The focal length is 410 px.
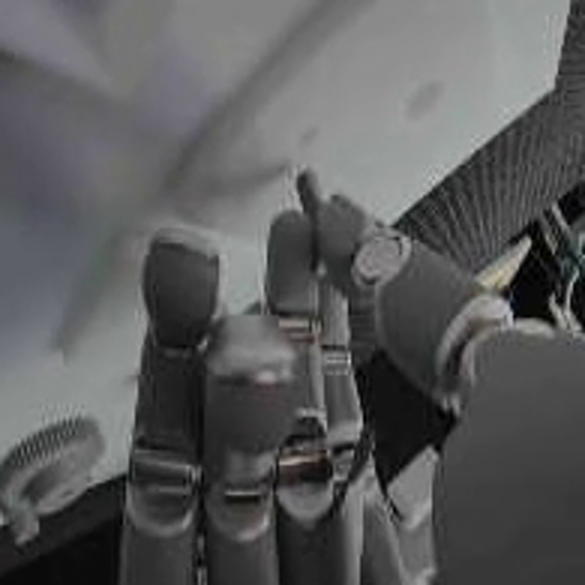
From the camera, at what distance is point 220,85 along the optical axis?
0.105m

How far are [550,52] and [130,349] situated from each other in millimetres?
241

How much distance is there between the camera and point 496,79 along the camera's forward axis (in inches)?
6.72

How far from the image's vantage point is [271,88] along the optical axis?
11.5 cm

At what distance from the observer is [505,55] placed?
15.8 cm

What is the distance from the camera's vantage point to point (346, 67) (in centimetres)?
12.1

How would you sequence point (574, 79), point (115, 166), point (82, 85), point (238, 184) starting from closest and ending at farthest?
point (82, 85) < point (115, 166) < point (238, 184) < point (574, 79)

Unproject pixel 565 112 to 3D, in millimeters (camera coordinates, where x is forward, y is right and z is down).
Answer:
(256, 203, -123)

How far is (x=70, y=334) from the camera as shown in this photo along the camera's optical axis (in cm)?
14.5

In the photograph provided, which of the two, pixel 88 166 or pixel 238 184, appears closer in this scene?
pixel 88 166

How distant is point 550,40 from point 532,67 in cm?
1.7

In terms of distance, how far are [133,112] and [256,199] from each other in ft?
0.209

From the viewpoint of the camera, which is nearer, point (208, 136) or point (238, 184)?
point (208, 136)

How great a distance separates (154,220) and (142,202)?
0.010 metres

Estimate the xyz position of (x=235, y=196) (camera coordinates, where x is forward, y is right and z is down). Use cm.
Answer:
(14.6, -2.1, -2.7)

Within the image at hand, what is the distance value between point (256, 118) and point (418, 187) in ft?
0.466

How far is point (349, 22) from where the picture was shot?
107mm

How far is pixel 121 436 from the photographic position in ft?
0.840

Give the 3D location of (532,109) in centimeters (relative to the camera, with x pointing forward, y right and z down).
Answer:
(22.5, 15.1, -10.4)

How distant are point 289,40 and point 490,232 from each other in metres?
0.408

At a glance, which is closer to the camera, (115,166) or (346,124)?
(115,166)

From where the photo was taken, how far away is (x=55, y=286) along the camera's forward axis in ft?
0.404

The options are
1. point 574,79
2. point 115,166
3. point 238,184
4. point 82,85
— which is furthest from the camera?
point 574,79
